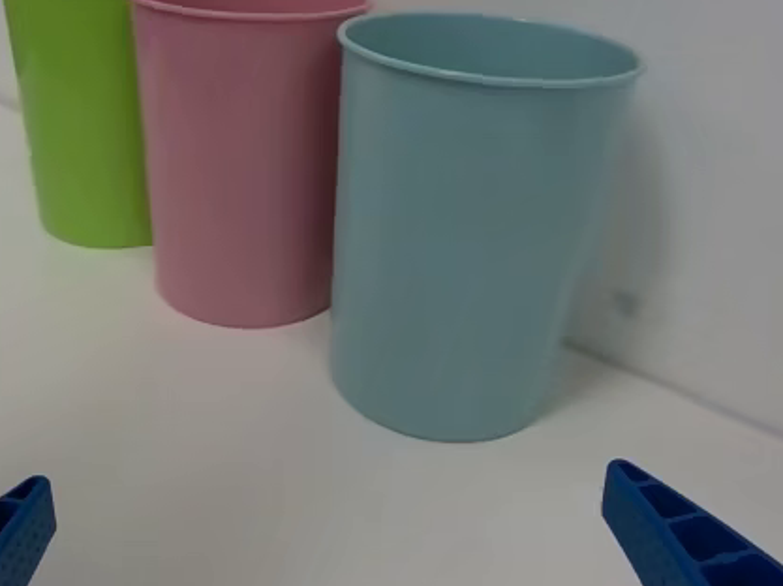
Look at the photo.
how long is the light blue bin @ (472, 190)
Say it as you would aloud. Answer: two hundred sixty-one millimetres
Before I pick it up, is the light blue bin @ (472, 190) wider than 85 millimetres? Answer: yes
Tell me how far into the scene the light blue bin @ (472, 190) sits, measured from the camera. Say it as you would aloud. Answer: three hundred sixty-two millimetres
